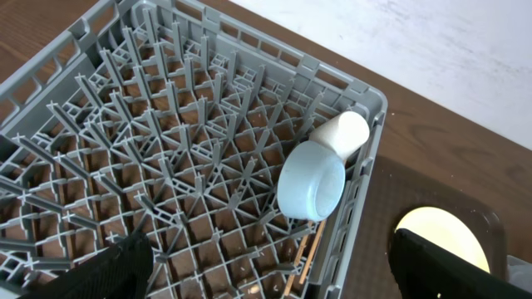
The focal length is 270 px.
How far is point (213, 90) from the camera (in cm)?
48.6
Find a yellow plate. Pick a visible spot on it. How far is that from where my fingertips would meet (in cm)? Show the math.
Where the fingertips would meet: at (265, 245), depth ≈ 9.5 cm
Yellow plate: at (429, 221), depth ≈ 48.2 cm
Ahead = object depth - fingertip depth = 48.2 - 9.5 = 38.7 cm
Right of the fingertips ≈ 29.2 cm
Down from the fingertips ≈ 9.5 cm
Distance = √(ahead² + right² + down²) = √(38.7² + 29.2² + 9.5²) = 49.4 cm
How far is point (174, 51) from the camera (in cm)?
50.6
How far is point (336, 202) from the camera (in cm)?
38.8
